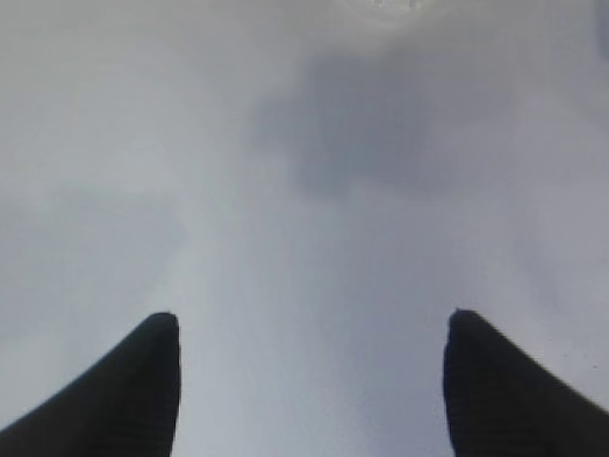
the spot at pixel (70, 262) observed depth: 0.229 metres
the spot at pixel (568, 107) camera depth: 0.247 metres
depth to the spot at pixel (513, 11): 0.245 metres
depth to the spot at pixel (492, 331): 0.108 metres
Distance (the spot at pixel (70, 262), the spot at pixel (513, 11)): 0.213 metres
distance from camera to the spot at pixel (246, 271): 0.235 metres
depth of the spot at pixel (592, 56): 0.248 metres
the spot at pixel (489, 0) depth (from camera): 0.244 metres
